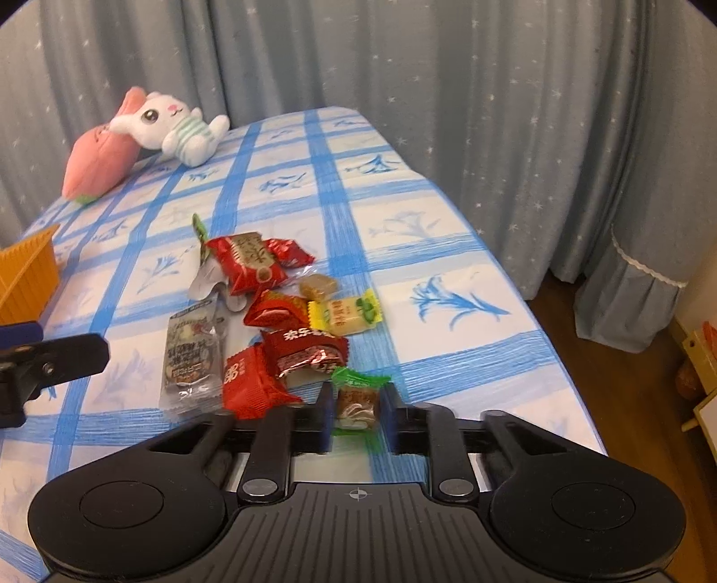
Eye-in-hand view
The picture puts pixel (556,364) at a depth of 17.6 centimetres.
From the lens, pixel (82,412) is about 17.8 centimetres away.
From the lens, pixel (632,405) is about 86.1 centimetres away.
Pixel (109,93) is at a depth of 51.5 centimetres.
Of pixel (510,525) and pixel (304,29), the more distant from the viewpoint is pixel (304,29).
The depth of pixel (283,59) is 57.0 centimetres.
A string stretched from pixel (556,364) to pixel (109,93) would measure 97.9 centimetres.
